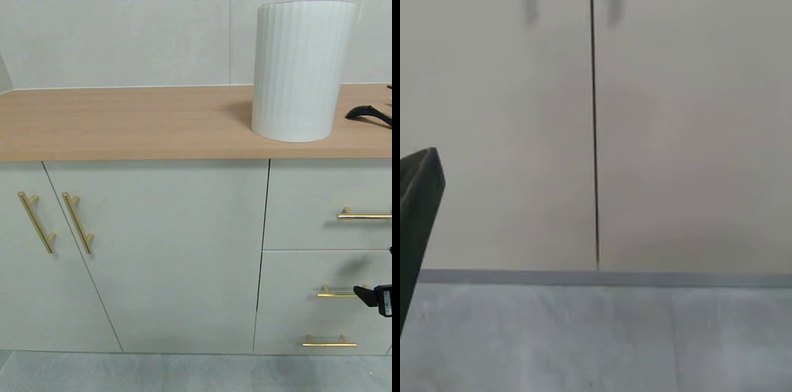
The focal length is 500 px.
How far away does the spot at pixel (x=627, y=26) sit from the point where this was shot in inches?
18.5 inches
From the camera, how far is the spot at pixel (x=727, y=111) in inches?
21.1 inches
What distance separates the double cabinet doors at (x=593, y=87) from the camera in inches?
20.5 inches
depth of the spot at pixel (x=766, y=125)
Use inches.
21.5 inches
